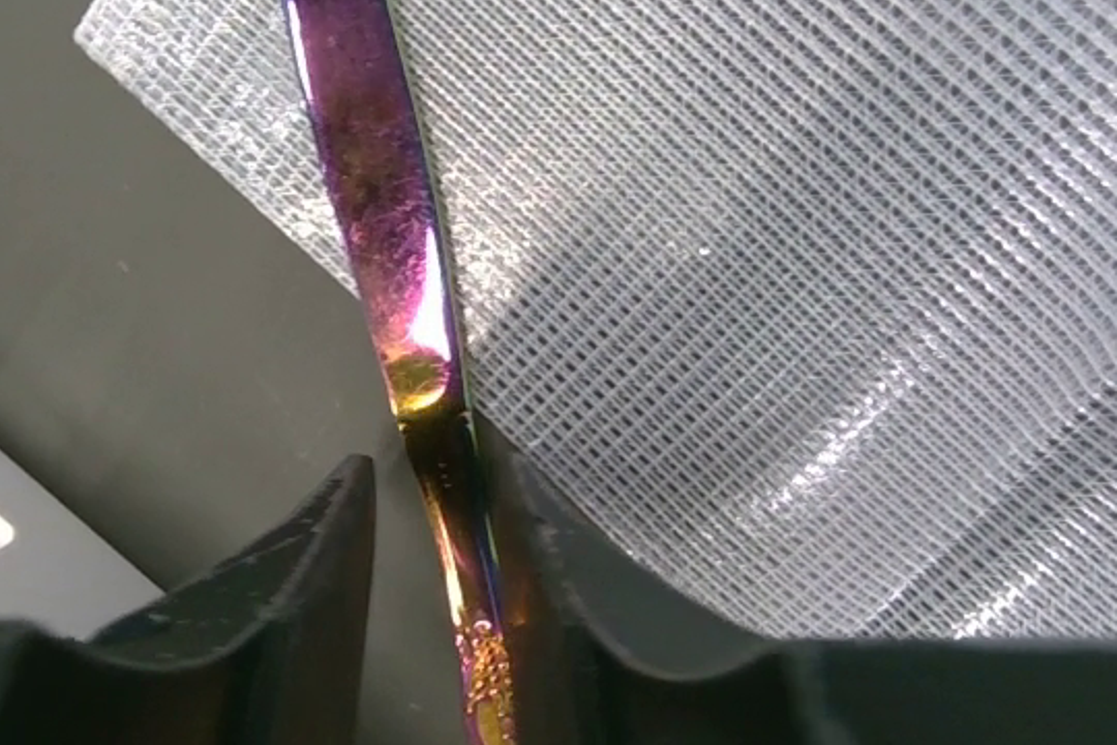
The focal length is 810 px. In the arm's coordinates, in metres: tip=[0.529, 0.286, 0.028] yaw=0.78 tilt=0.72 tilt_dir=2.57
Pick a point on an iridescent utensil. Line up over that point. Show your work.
Iridescent utensil: at (342, 36)
Where the gripper would land: (434, 472)
Error right in the picture ≈ -0.016 m
Error up in the picture ≈ 0.076 m
Picture right, in the arm's axes = (cos(yaw), sin(yaw)) = (cos(0.78), sin(0.78)) = (0.711, 0.703)
Picture up, in the arm's axes = (-sin(yaw), cos(yaw)) = (-0.703, 0.711)
Move = error right * picture right + error up * picture up = -0.016 * (0.711, 0.703) + 0.076 * (-0.703, 0.711) = (-0.065, 0.043) m
New position = tip + move = (0.529, 0.286) + (-0.065, 0.043) = (0.464, 0.329) m
Distance to move = sqrt((-0.065)^2 + 0.043^2) = 0.078 m
Lined up before the move (within 0.02 m)? 0.078 >= 0.02, so no
